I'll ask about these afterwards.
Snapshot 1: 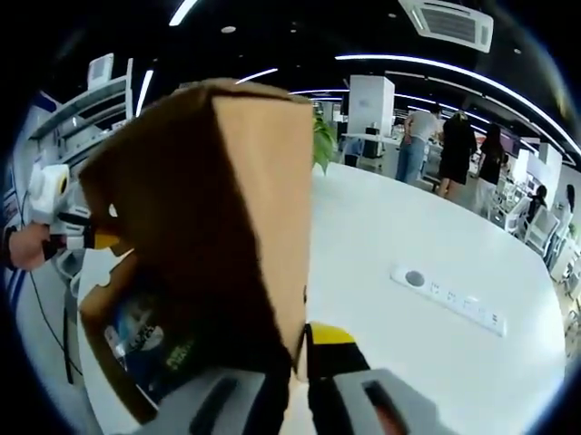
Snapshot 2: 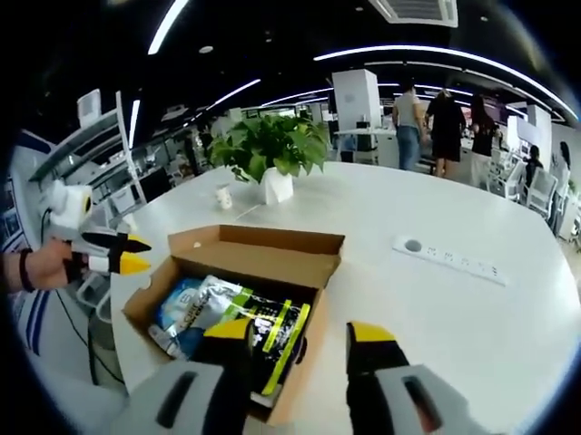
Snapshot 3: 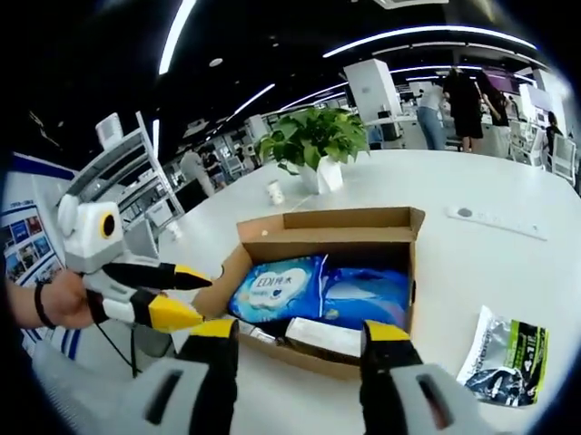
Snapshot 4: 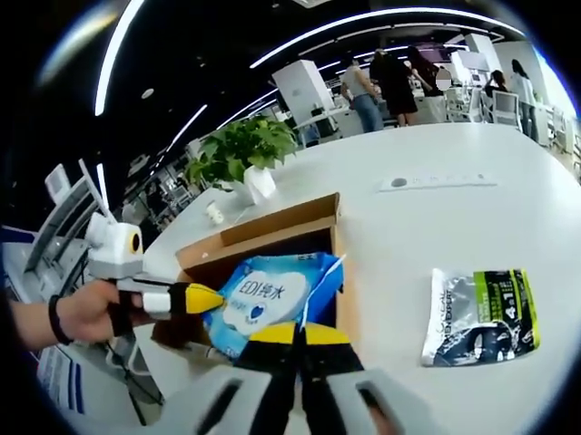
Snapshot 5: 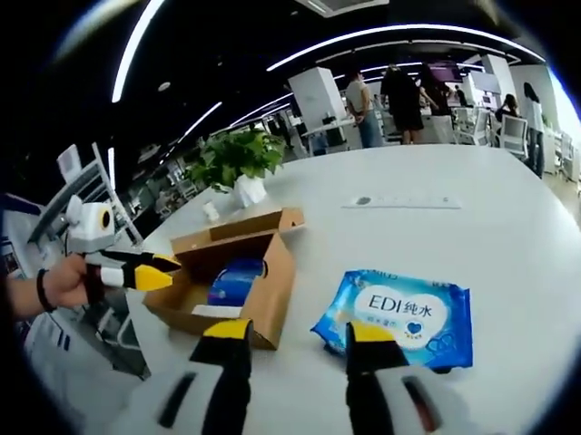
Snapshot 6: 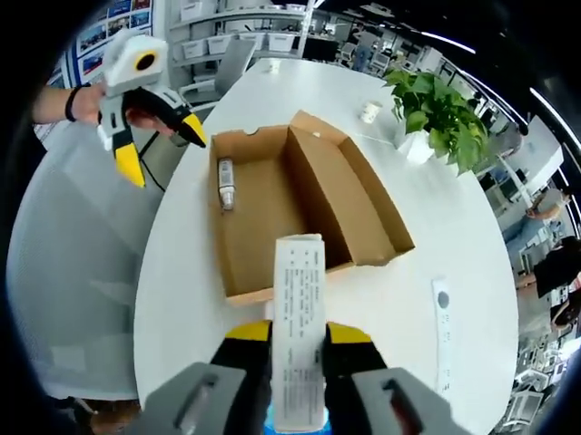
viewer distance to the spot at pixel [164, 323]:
22.3 centimetres.
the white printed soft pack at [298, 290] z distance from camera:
9.6 centimetres.
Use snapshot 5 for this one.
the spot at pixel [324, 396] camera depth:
15.4 centimetres.
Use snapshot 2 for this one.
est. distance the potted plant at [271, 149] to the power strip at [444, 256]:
51.5 centimetres.
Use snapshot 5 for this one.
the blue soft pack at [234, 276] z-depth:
29.0 centimetres.
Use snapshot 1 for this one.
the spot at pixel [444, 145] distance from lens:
169.9 centimetres.
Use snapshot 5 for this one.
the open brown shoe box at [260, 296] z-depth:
22.2 centimetres.
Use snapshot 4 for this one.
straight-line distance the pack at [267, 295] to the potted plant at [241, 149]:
50.6 centimetres.
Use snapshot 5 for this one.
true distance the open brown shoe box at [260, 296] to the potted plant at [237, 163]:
53.9 centimetres.
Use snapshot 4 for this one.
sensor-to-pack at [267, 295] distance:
15.3 centimetres.
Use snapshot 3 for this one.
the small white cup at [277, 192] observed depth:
69.2 centimetres.
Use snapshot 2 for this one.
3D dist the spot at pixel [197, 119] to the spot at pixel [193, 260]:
658.7 centimetres.
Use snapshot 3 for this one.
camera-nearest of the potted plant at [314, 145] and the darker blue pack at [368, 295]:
The darker blue pack.
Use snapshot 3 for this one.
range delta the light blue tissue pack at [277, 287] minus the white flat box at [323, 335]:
10.3 centimetres.
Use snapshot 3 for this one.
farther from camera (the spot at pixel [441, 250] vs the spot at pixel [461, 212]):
The spot at pixel [461, 212].
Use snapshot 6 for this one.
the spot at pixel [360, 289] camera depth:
30.2 centimetres.
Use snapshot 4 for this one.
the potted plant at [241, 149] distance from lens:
52.6 centimetres.
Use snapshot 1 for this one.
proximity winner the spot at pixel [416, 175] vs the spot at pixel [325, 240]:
The spot at pixel [325, 240].
